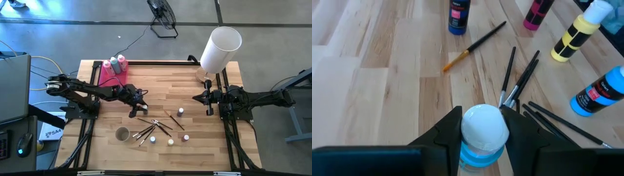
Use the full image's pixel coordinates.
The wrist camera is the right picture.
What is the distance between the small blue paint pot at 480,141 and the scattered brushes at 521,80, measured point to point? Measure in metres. 0.182m
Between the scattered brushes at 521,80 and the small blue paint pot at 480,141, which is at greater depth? the scattered brushes
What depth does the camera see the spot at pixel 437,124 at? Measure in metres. 0.078m
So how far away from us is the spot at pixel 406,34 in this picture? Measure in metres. 0.268m
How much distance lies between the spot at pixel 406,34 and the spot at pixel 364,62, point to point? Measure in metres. 0.083m
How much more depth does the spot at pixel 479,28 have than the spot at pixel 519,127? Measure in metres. 0.228m
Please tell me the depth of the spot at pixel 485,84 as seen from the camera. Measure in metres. 0.234m
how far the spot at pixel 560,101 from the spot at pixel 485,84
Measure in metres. 0.118m
